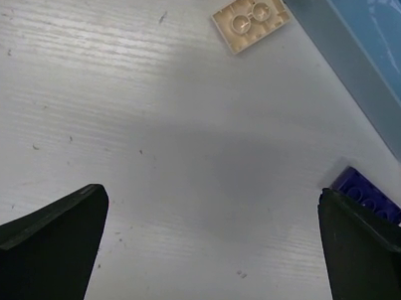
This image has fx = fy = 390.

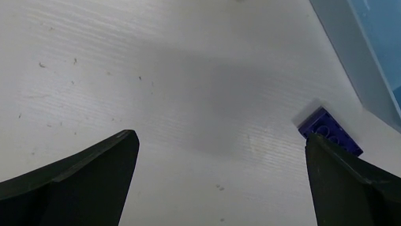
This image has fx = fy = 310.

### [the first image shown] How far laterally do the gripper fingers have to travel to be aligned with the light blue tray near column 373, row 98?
I'd say 10.8 cm to the right.

